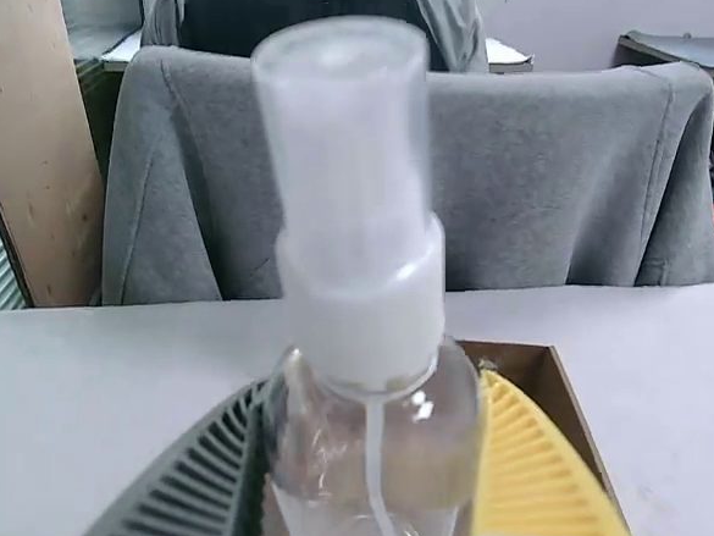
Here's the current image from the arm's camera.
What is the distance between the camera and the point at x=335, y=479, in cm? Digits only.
9.7
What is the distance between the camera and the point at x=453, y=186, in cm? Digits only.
43.1
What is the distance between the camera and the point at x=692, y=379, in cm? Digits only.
40.2
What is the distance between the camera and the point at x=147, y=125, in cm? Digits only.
41.2
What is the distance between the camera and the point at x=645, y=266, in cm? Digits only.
51.0
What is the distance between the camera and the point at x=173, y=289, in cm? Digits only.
46.0
